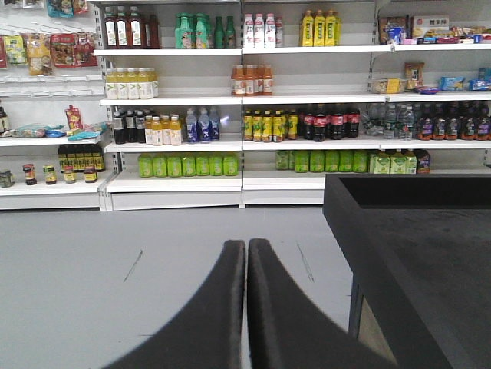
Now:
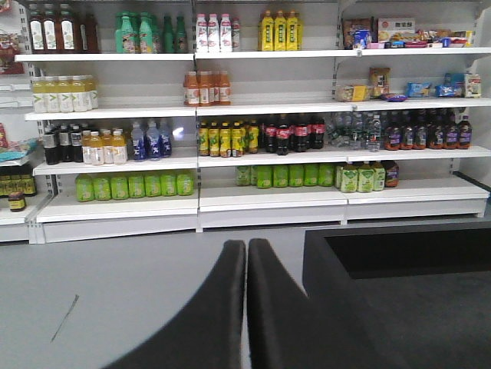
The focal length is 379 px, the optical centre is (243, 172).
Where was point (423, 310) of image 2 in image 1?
[405, 225]
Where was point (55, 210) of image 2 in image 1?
[121, 183]
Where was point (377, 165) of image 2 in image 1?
[409, 154]
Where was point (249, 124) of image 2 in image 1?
[289, 113]
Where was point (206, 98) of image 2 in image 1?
[251, 89]
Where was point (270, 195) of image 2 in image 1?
[307, 178]
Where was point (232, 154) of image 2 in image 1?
[272, 140]
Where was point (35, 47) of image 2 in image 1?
[109, 43]
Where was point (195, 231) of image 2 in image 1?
[238, 206]
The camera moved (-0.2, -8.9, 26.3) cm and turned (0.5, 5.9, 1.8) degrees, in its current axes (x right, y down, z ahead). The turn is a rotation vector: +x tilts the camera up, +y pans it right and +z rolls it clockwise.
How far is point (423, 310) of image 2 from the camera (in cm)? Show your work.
In image 1: (405, 225)
Lens distortion: small
Without the rotation = (405, 225) rotated by (-0.5, -5.9, -1.8) degrees = (362, 222)
Shift in y = 222 - 310 = -88 px
Pixels from centre = 222 - 172 = 50 px
Depth = (focal length · move down - pixels from centre · move ahead) / shift = (379 · (-8.9) - 50 · 26.3) / (-88) = (-3373.1 - 1315) / (-88) = -4688.1 / (-88) = 53.3 cm
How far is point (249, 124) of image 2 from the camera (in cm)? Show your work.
In image 1: (289, 113)
Lens distortion: small
Without the rotation = (289, 113) rotated by (-0.5, -5.9, -1.8) degrees = (248, 116)
Shift in y = 116 - 124 = -8 px, too small to triangulate
Depth by eye ≈ 223.4 cm
